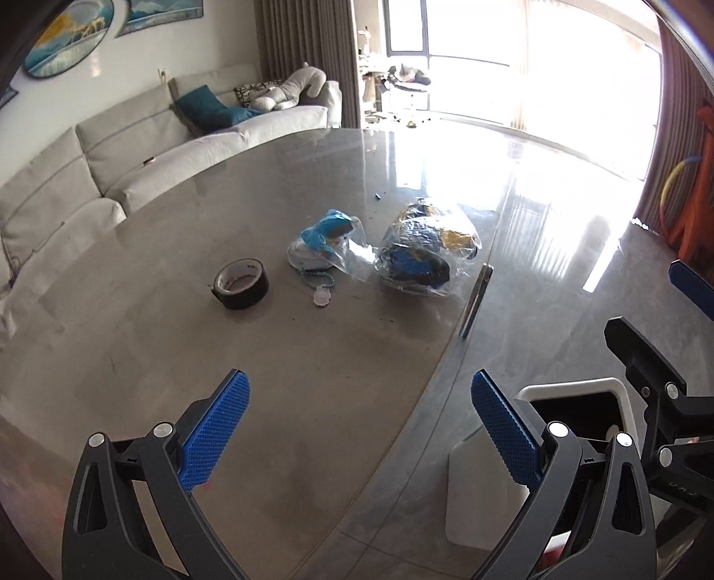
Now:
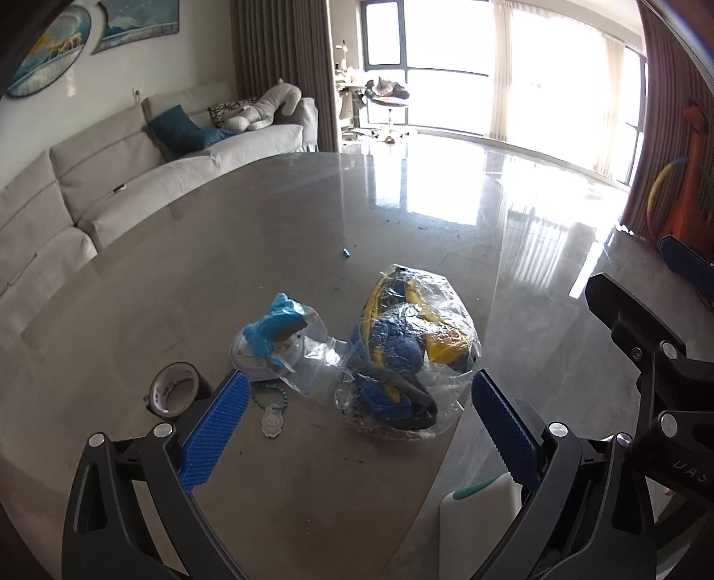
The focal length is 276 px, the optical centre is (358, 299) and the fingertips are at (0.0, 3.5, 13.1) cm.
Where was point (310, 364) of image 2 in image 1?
[353, 257]
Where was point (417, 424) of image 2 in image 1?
[435, 278]
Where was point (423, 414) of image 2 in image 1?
[439, 271]
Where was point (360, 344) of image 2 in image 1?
[393, 235]
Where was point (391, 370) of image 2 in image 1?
[415, 243]
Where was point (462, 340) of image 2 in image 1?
[469, 235]
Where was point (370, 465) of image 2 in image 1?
[399, 323]
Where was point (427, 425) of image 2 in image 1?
[443, 281]
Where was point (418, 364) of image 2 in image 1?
[436, 243]
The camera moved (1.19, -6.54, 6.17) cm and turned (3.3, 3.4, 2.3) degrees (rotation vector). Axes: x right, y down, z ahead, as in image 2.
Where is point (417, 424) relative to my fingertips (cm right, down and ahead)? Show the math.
Same point in image 1: (435, 278)
Lens distortion: too large to triangulate
Estimated depth ≈ 12.2 cm
Right of the camera ≈ 2.8 cm
Down from the camera ≈ 6.1 cm
From the fingertips = (right, down, depth) - fingertips = (2.8, 6.1, 12.2) - (0.0, 3.5, 13.1) = (2.8, 2.6, -0.9) cm
If I closed now, would that point be between the fingertips? no
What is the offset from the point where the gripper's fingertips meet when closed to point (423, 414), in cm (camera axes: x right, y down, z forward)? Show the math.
Same point in image 1: (439, 271)
Lens distortion: too large to triangulate
Estimated depth ≈ 12.1 cm
Right of the camera ≈ 3.1 cm
Down from the camera ≈ 5.5 cm
From the fingertips = (right, down, depth) - fingertips = (3.1, 5.5, 12.1) - (0.0, 3.5, 13.1) = (3.1, 2.0, -1.0) cm
If I closed now, would that point be between the fingertips? maybe
